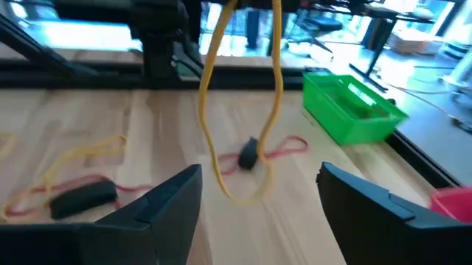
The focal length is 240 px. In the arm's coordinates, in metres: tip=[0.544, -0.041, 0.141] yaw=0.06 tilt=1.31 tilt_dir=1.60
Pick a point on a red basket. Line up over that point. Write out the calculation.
Red basket: pixel (451, 201)
Going straight down, the gripper lands: below the picture
Offset right in the picture ≈ 0.221 m
Offset up in the picture ≈ 0.081 m
Picture right, in the arm's axes = (cos(yaw), sin(yaw)) = (cos(0.06), sin(0.06)) = (0.998, 0.060)
Picture up, in the arm's axes = (-sin(yaw), cos(yaw)) = (-0.060, 0.998)
Move = offset right · picture right + offset up · picture up = 0.221 · (0.998, 0.060) + 0.081 · (-0.060, 0.998) = (0.216, 0.094) m
Goal = tip + move = (0.544, -0.041) + (0.216, 0.094) = (0.760, 0.053) m
Distance to move = √(0.216² + 0.094²) = 0.236 m
Already lined up (within 0.02 m)? 0.236 ≥ 0.02, so no
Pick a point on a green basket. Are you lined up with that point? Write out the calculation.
Green basket: pixel (355, 103)
Going straight down, the gripper lands: below the picture
Offset right in the picture ≈ 0.223 m
Offset up in the picture ≈ 0.324 m
Picture right, in the arm's axes = (cos(yaw), sin(yaw)) = (cos(0.06), sin(0.06)) = (0.998, 0.060)
Picture up, in the arm's axes = (-sin(yaw), cos(yaw)) = (-0.060, 0.998)
Move = offset right · picture right + offset up · picture up = 0.223 · (0.998, 0.060) + 0.324 · (-0.060, 0.998) = (0.203, 0.337) m
Goal = tip + move = (0.544, -0.041) + (0.203, 0.337) = (0.747, 0.296) m
Distance to move = √(0.203² + 0.337²) = 0.393 m
Lined up (within 0.02 m)? 0.393 ≥ 0.02, so no
